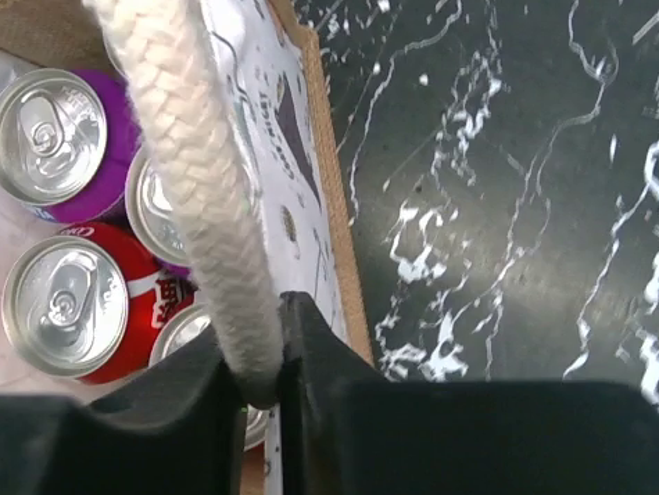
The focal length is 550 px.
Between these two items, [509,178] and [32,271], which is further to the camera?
[509,178]

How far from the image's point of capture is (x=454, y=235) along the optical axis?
0.962 ft

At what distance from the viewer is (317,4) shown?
0.308 meters

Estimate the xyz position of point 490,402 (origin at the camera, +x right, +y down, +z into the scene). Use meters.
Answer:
(0.010, 0.010, 0.035)

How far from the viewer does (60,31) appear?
0.685 ft

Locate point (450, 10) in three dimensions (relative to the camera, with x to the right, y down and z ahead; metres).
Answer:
(0.065, -0.129, 0.298)

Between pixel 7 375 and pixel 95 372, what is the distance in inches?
2.24

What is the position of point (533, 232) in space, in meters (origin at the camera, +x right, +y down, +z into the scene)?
(0.105, -0.008, 0.288)

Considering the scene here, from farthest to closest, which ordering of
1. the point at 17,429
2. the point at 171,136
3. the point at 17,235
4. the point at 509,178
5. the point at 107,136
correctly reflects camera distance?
the point at 509,178
the point at 17,235
the point at 107,136
the point at 171,136
the point at 17,429

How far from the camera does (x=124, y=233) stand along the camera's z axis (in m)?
0.206

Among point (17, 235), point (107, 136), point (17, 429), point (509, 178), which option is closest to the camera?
point (17, 429)

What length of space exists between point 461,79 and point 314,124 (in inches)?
3.25

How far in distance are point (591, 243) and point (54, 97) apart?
0.845ft

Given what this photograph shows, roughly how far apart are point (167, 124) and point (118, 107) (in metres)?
0.158

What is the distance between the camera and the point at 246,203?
0.236ft

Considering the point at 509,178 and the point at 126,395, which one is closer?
the point at 126,395

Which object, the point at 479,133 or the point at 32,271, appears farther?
the point at 479,133

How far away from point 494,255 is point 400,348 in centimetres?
7.0

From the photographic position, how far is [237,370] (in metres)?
0.092

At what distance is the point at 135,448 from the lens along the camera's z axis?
0.144ft

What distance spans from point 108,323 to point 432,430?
0.185 metres

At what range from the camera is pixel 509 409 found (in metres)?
0.034

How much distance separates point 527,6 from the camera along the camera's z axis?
292 millimetres
